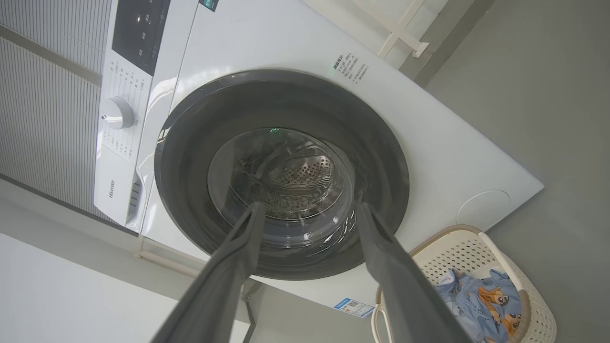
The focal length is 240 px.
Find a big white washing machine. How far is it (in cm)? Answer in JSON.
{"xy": [257, 112], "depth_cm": 36.9}
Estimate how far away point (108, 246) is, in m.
1.66
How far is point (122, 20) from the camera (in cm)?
34.0
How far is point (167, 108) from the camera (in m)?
0.40
